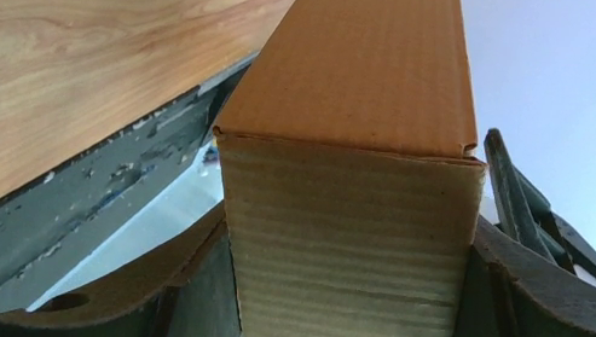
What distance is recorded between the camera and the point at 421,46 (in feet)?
0.411

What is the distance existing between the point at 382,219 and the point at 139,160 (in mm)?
294

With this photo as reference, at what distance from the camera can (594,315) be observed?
6.0cm

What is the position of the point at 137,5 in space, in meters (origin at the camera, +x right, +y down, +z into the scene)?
(-0.070, -0.072, 0.231)

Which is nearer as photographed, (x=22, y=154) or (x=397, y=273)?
(x=397, y=273)

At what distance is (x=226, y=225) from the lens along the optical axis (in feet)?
0.350

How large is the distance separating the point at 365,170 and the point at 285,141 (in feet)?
0.051

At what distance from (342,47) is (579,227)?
0.840 m

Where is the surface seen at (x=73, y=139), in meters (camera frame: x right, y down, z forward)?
(-0.107, -0.014, 0.260)

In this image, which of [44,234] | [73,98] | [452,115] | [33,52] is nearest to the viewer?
[452,115]

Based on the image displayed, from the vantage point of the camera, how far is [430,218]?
100 millimetres

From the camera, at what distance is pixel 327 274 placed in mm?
115

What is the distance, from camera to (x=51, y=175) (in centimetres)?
26.0

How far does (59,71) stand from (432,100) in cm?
16.2

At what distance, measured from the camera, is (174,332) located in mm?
75

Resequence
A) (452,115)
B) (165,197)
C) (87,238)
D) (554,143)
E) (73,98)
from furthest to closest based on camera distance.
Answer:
(554,143) > (165,197) > (87,238) > (73,98) > (452,115)

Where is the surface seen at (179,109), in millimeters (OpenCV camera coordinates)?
(-84, -43, 384)

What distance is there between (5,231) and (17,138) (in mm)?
60

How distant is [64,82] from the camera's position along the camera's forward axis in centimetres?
21.8

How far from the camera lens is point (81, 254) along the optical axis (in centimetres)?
37.2

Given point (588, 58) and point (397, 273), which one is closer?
point (397, 273)

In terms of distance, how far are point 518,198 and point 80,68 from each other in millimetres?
183
